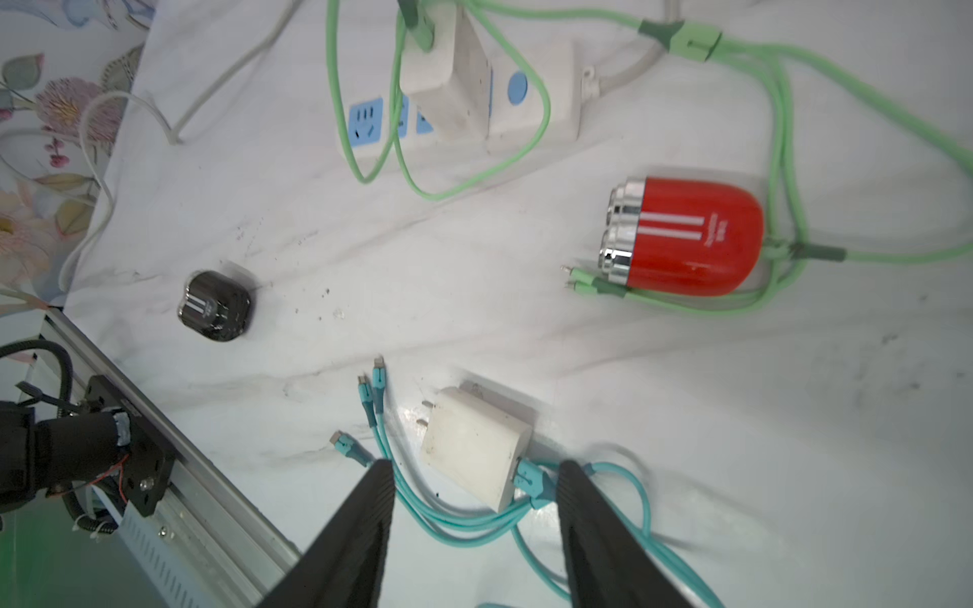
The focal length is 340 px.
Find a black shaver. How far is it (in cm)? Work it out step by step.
Pixel: (216, 313)
Opposite edges: (183, 289), (248, 324)
Size in pixels = sqrt((248 - 183)^2 + (324 - 289)^2) = 74 px
True size ≈ 7.4 cm
Depth = focal length * true size / size in pixels = 340 * 7.4 / 74 = 34.0 cm
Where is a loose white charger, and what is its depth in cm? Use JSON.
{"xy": [473, 446], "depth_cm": 20.6}
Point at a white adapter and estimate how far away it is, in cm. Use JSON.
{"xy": [447, 69], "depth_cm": 17.2}
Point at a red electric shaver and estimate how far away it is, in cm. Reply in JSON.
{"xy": [685, 237], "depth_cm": 17.1}
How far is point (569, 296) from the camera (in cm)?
22.1
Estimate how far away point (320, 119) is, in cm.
33.9
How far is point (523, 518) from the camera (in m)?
0.21
